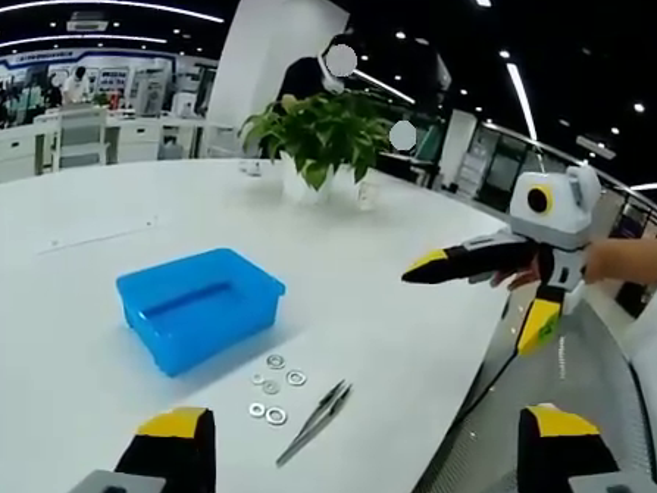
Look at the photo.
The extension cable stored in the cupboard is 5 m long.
Prompt: Is the separation between the point at (601, 165) and the camera under 2 m? (yes/no)
Response: no

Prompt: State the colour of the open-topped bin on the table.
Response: The bin is blue.

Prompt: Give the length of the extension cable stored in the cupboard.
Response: 5 m

Prompt: what is distance of the container @ (200, 306) to the camera
(in metres) Just the number.
Response: 0.354

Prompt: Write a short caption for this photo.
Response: Small parts on a white office table

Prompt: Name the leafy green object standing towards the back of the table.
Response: A potted plant

